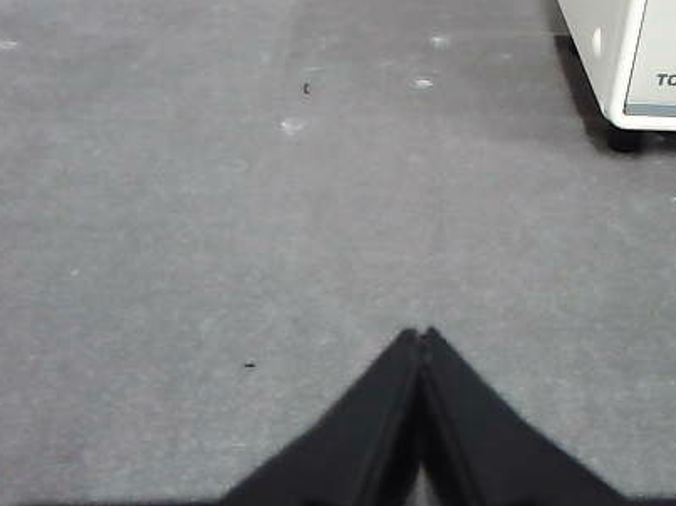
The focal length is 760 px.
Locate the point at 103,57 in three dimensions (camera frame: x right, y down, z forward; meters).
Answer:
(-0.153, -0.129, 0.514)

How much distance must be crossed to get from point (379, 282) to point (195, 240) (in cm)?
8.8

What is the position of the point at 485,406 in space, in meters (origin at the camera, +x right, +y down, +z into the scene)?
(0.019, 0.020, 0.100)

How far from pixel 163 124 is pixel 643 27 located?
0.862 feet

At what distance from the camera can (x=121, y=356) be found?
0.970 ft

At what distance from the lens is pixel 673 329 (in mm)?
297

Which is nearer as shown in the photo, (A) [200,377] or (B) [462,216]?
(A) [200,377]

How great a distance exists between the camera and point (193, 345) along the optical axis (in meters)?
0.299

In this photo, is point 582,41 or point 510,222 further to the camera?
point 582,41

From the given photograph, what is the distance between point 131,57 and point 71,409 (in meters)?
0.302

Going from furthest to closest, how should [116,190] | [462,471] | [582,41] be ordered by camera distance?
[582,41]
[116,190]
[462,471]

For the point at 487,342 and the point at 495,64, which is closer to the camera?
the point at 487,342

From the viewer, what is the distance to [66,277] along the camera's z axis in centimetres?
33.3

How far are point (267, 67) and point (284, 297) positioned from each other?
0.764 feet

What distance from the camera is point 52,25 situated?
562 mm

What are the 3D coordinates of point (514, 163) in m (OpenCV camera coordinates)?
(0.095, -0.048, 0.402)

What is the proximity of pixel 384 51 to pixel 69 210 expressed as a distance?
9.82 inches

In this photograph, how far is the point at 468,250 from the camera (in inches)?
13.45

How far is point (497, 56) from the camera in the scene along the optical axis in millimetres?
517

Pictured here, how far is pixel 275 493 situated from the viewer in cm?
8.3

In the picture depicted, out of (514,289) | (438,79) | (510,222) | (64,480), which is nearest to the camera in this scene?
(64,480)

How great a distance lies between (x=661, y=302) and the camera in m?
0.309

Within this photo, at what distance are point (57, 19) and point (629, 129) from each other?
416 millimetres
